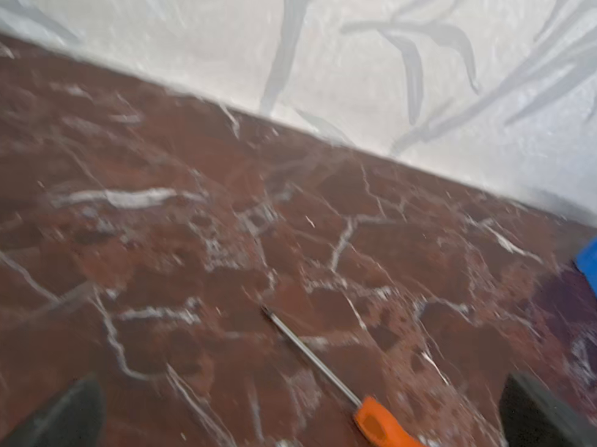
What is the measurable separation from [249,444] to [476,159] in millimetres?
514

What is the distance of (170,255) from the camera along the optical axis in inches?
13.62

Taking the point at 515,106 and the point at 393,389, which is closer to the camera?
the point at 393,389

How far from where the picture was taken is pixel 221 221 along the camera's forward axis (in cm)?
39.0

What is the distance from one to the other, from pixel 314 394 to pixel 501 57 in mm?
460

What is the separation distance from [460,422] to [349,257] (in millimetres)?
157

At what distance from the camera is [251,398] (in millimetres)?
299

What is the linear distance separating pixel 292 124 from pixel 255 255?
25.9 cm

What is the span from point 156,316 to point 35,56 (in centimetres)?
33.3

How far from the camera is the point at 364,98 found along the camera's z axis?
0.556 meters

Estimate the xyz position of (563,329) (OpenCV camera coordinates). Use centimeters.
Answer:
(29.3, 10.6, 47.1)

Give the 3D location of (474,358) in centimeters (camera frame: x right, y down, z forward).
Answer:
(16.2, 11.3, 39.6)

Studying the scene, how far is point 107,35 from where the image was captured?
491mm

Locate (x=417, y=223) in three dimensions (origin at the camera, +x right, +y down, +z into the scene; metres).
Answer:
(0.144, -0.003, 0.502)

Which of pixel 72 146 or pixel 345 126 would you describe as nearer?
pixel 72 146

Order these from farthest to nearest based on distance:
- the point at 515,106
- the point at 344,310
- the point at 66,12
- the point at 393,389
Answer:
the point at 515,106 > the point at 66,12 > the point at 344,310 > the point at 393,389

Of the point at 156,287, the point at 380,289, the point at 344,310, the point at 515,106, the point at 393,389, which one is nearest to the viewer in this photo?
the point at 156,287

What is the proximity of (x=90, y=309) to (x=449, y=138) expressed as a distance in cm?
51.1

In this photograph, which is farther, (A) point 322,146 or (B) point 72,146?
(A) point 322,146

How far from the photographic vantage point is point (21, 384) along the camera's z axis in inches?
10.01

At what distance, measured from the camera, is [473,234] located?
530mm

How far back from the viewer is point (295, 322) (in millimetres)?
351

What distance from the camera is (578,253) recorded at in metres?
0.591
